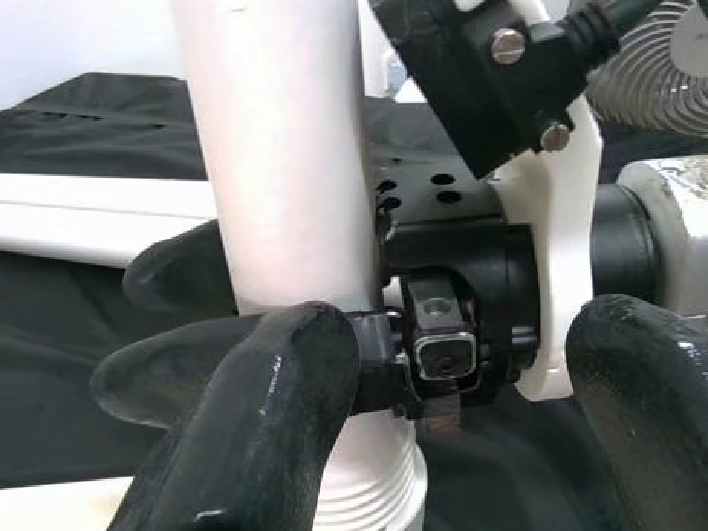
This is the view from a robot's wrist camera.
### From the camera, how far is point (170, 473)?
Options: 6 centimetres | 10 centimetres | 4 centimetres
6 centimetres

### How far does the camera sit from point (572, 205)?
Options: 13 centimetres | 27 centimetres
13 centimetres

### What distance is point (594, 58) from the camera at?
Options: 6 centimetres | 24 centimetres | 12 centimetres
12 centimetres

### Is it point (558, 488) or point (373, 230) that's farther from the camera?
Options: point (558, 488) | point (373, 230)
point (558, 488)

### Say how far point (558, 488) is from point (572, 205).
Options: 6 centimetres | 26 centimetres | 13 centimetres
13 centimetres

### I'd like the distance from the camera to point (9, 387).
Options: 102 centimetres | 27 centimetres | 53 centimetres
27 centimetres

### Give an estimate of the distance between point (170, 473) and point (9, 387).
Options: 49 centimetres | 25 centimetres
25 centimetres

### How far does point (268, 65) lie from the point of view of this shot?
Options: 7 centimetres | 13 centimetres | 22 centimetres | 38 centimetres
13 centimetres

